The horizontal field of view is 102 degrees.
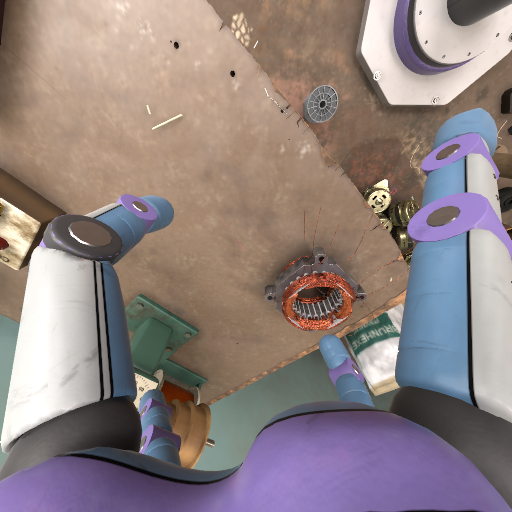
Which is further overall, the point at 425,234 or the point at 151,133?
the point at 151,133

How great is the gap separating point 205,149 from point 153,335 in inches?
12.80

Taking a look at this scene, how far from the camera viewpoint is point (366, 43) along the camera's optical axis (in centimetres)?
69.3

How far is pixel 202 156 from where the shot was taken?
0.267 meters

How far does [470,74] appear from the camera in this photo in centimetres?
72.7

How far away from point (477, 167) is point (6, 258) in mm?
499

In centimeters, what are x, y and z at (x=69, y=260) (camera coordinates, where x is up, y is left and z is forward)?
(-0.1, 5.6, 6.2)

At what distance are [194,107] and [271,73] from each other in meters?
0.749

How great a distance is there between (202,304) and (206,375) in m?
0.243

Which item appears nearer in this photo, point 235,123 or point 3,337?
point 235,123

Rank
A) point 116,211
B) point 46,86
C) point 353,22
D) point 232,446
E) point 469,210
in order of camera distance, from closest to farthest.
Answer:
point 469,210
point 116,211
point 46,86
point 232,446
point 353,22

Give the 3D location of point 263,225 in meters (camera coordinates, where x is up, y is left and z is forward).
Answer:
(0.046, -0.011, 0.314)

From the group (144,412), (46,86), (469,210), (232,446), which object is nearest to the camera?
(469,210)

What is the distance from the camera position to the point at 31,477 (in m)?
0.031

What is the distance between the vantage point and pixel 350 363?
0.170 metres

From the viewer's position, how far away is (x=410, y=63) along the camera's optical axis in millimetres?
694

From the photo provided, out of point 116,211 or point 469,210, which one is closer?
point 469,210

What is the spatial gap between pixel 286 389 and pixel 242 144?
108.6 centimetres

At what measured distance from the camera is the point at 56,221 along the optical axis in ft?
0.222

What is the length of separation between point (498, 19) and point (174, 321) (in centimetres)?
119.7

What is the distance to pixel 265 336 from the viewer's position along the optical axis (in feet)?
1.449

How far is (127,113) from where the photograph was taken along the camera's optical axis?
0.246 metres

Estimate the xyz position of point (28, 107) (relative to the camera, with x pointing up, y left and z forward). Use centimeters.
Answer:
(17.6, 27.0, 24.5)
